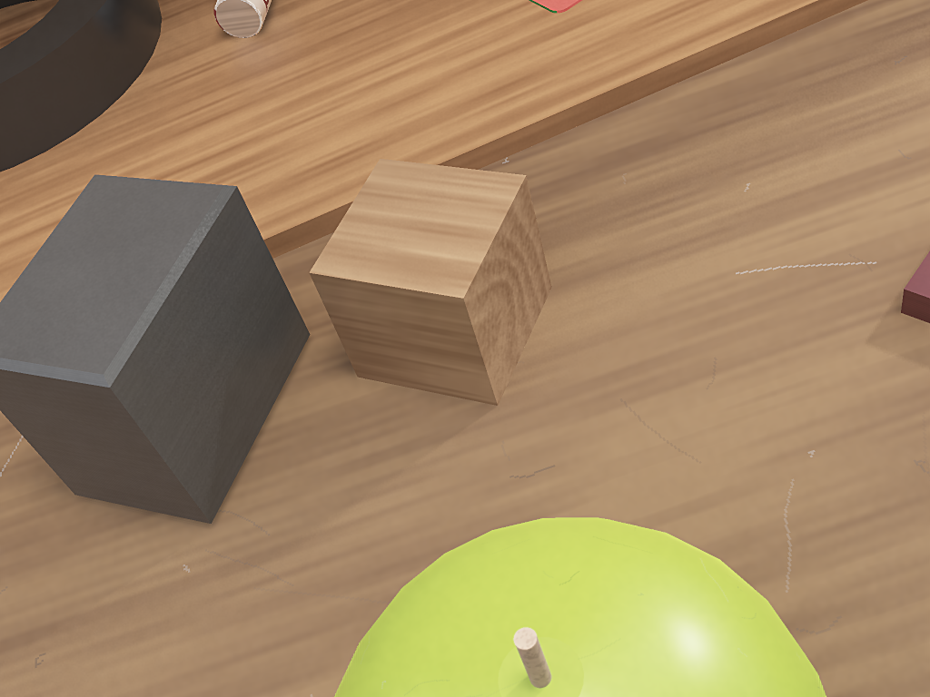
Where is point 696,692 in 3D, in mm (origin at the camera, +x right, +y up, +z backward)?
(26, -38, -125)

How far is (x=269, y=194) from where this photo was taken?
282 millimetres

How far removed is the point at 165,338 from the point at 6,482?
71 millimetres

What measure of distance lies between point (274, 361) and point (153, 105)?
4.54 inches

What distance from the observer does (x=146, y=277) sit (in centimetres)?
20.6

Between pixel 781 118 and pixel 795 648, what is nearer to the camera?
pixel 795 648

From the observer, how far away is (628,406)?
0.738 feet

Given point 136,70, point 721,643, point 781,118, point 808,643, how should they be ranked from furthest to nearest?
point 136,70, point 781,118, point 808,643, point 721,643

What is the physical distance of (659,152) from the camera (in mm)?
271

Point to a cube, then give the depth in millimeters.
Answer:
[436,278], 212 millimeters

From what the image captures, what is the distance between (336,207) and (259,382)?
56 millimetres

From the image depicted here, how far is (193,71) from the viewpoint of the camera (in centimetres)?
32.5

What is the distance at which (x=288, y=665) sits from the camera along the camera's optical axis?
204 mm

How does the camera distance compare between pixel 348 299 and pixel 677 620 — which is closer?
pixel 677 620

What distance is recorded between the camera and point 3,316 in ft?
0.68

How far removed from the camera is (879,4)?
0.946ft

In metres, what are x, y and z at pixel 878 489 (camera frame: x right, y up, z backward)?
(0.075, -0.025, -0.202)

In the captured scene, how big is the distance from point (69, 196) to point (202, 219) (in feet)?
0.34
